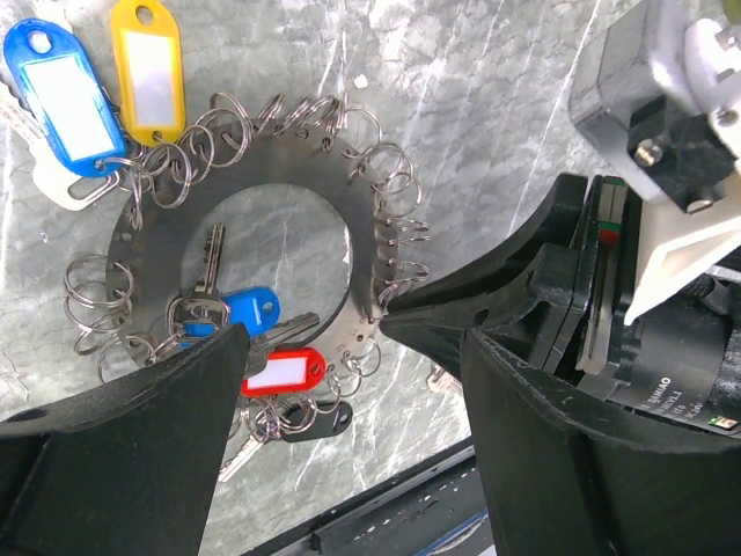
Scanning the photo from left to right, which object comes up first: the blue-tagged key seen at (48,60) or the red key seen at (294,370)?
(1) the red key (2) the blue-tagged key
(2) the blue-tagged key
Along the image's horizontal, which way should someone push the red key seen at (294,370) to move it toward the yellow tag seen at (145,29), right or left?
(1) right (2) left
(2) left
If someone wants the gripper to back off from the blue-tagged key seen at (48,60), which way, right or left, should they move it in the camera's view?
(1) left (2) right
(2) right
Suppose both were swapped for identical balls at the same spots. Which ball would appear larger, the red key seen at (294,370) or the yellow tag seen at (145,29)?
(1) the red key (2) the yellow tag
(2) the yellow tag
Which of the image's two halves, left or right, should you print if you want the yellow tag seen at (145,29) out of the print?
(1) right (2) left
(1) right
